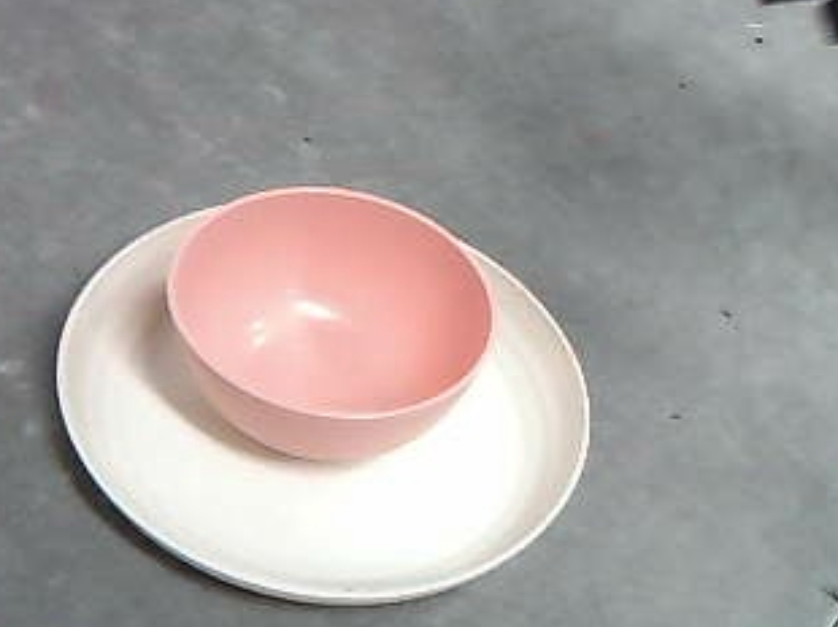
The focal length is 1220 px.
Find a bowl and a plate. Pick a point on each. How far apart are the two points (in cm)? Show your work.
Bowl: at (331, 312), depth ~ 51.3 cm
Plate: at (401, 522), depth ~ 46.2 cm
Difference in the image plane ~ 9.3 cm
Depth difference = 51.3 - 46.2 = 5.1 cm
Distance = sqrt(difference in the image plane**2 + depth difference**2) = sqrt(9.3**2 + 5.1**2) = 10.6 cm
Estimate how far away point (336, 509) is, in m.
0.458
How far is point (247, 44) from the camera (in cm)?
62.3
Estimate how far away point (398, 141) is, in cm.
61.2
